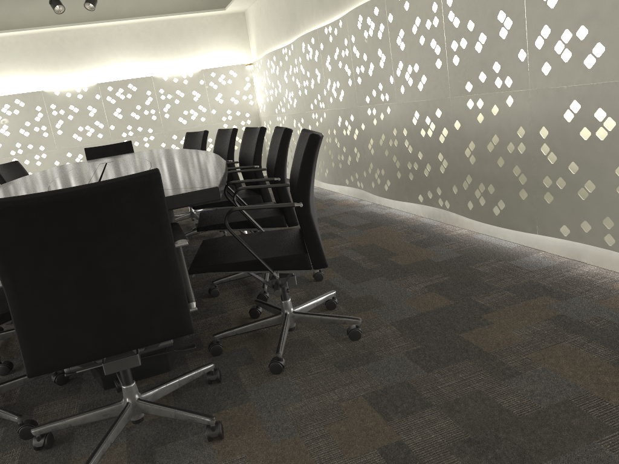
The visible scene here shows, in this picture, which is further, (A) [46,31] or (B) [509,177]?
(A) [46,31]

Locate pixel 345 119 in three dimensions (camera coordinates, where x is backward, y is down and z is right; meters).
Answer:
(-4.19, -0.88, 0.28)

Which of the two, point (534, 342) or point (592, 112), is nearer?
point (534, 342)

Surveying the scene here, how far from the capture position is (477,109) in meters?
2.69

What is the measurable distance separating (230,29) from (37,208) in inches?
232

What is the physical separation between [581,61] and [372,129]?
1.92m

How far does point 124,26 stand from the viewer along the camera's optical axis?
6.17m

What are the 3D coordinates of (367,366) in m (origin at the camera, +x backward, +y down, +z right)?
(-1.74, 0.44, 0.19)

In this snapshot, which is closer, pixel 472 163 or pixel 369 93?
pixel 472 163

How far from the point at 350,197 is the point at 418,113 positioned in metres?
1.41

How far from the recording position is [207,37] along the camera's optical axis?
649 centimetres

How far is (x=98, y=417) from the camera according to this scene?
1.55 m

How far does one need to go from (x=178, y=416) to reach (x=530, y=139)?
1849 mm

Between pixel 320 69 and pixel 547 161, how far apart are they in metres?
2.61

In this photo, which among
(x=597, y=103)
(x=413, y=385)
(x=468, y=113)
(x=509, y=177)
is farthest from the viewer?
(x=468, y=113)

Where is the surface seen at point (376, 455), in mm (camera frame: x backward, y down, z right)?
(-1308, 545, 165)

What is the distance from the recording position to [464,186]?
3037 millimetres

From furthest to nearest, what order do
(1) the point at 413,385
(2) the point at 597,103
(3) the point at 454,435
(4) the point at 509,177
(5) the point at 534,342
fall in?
(4) the point at 509,177 → (2) the point at 597,103 → (5) the point at 534,342 → (1) the point at 413,385 → (3) the point at 454,435

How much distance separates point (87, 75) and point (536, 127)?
536 cm

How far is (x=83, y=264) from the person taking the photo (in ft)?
4.24

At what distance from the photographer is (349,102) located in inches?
160

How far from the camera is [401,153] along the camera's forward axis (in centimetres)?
349

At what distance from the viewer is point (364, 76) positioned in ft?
12.3
